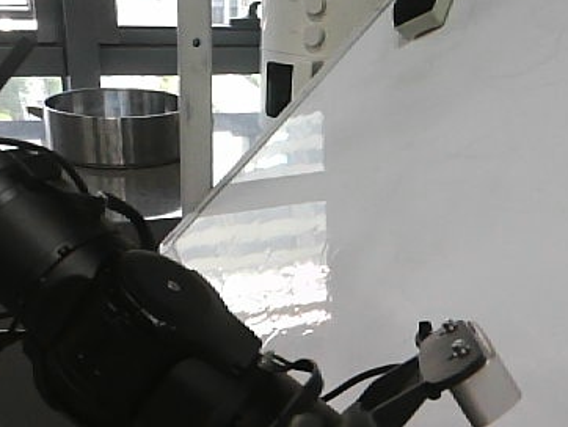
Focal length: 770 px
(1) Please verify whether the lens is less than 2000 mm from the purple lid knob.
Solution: I don't see a purple lid knob.
